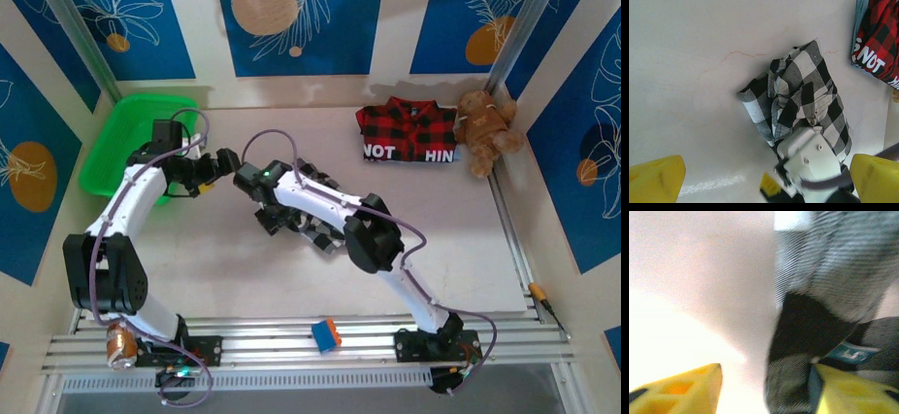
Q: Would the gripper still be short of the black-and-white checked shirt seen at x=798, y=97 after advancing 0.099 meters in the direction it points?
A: Yes
